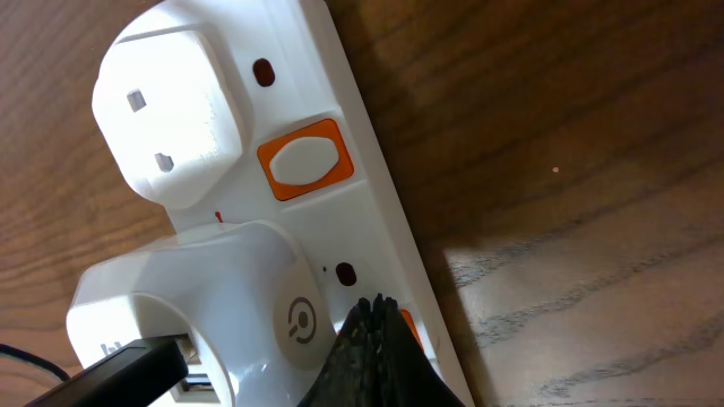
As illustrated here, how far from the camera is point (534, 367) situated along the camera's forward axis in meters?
0.112

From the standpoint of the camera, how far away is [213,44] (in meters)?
0.089

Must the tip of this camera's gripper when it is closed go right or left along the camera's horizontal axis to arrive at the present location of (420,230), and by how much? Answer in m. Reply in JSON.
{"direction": "right", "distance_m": 0.019}

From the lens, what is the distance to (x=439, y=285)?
0.378ft

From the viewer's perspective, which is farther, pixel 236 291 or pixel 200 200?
pixel 200 200

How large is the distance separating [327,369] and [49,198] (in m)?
0.189

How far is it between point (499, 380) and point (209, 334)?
94 mm

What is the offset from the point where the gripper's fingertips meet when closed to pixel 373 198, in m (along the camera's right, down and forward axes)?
(0.004, -0.036, 0.000)

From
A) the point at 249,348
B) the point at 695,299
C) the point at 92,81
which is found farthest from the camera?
the point at 92,81

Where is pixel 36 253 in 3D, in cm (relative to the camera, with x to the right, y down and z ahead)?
(-17.4, 2.8, 19.7)

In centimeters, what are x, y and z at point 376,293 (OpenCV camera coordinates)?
(0.5, 2.5, 9.9)

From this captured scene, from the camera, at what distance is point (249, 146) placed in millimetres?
94

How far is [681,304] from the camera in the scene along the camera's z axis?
92 millimetres

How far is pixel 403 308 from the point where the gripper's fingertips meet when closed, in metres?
0.015

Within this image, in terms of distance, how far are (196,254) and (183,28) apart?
0.183ft

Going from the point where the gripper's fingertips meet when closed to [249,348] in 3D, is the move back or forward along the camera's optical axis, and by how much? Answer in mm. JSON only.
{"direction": "back", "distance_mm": 24}

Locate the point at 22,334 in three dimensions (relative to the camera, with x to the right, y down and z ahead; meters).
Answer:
(-0.214, 0.084, 0.232)

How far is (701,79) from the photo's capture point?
0.257 ft

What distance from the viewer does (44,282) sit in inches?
7.99

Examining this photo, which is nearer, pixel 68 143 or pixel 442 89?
pixel 442 89

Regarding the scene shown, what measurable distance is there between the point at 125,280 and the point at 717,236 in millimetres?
136

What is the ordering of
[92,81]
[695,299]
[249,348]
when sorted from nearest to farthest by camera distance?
1. [249,348]
2. [695,299]
3. [92,81]

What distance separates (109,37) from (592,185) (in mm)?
166

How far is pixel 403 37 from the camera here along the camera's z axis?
0.320 feet

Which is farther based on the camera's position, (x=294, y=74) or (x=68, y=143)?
(x=68, y=143)

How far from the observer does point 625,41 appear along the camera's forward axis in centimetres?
8.1

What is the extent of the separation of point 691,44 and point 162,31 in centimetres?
12.1
